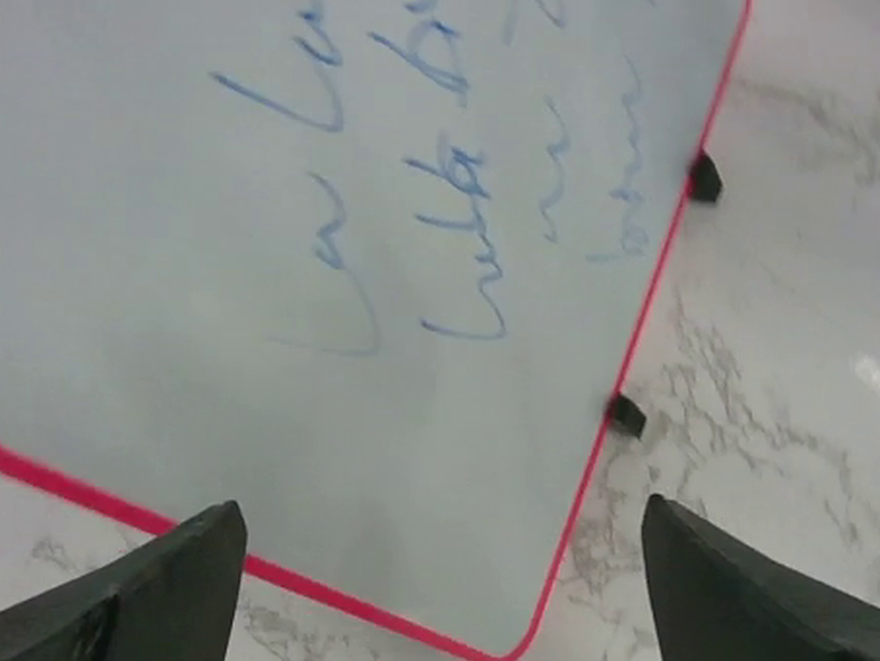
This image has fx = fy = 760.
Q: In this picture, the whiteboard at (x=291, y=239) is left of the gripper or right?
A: left
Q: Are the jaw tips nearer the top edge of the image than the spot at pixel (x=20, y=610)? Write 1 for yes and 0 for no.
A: 1
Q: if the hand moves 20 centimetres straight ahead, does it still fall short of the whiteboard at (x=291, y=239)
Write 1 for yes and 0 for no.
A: 0
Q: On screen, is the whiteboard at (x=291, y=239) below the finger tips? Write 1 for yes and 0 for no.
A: 0
